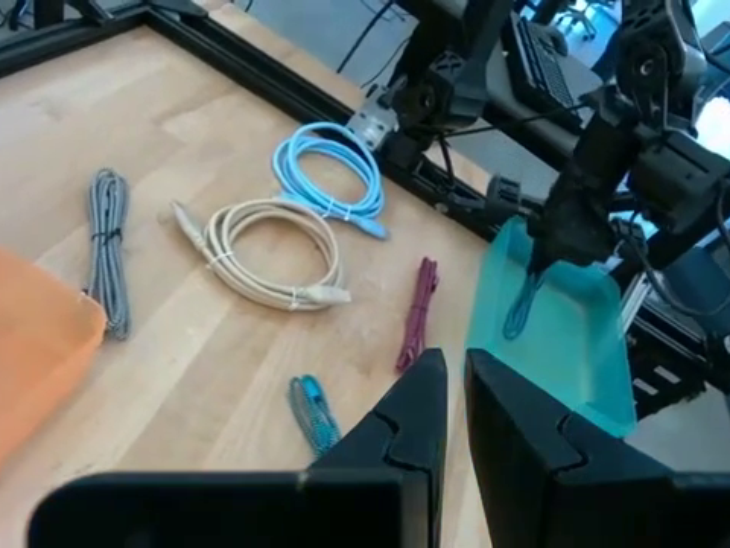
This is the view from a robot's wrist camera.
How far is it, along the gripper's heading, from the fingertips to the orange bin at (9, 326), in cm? Roughly 20.8 cm.
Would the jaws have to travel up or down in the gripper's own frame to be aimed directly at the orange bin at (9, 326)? Down.
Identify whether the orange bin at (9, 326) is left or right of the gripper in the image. Left.
